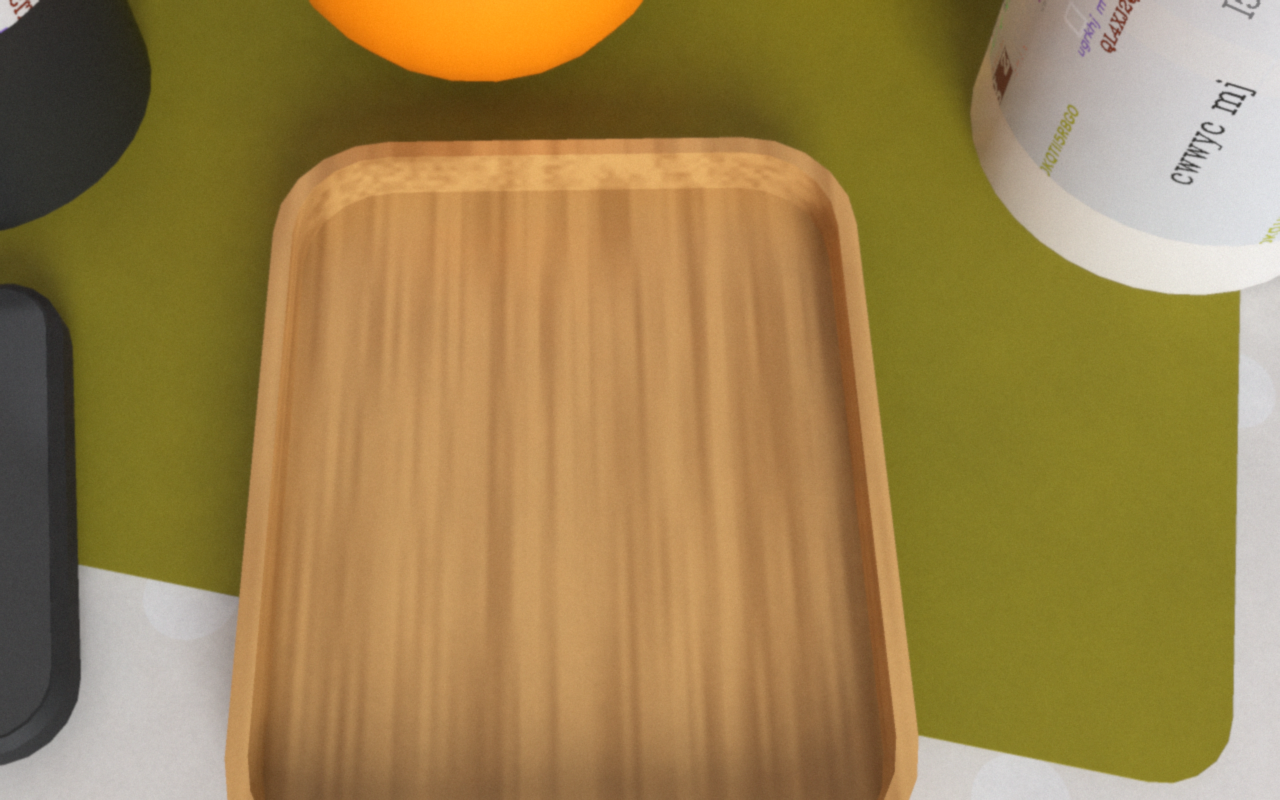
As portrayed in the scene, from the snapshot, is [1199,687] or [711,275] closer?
[1199,687]

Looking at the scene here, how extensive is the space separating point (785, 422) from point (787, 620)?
1.27 inches

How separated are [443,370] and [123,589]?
5.8 centimetres

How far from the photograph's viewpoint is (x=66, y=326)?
0.23m

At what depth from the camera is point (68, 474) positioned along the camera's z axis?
0.721 ft

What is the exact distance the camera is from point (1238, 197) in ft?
0.72

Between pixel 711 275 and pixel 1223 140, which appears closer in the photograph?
pixel 1223 140

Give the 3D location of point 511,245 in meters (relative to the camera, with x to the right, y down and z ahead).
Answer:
(-0.021, -0.026, 0.243)

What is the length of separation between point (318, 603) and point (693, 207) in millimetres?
90

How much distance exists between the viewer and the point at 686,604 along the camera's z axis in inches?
8.47

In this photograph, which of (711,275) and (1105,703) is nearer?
(1105,703)

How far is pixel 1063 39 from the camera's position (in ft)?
0.71

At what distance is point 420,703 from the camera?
0.21m

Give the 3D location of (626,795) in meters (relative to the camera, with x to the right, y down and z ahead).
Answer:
(-0.002, 0.055, 0.203)

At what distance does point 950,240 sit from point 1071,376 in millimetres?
31

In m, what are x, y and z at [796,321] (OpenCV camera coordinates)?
(0.025, -0.013, 0.237)

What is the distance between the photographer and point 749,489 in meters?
0.22

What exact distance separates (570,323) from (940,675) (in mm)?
79

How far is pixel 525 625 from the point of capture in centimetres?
21.3

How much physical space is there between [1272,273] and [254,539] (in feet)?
0.56

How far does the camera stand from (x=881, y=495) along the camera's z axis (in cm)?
21.3
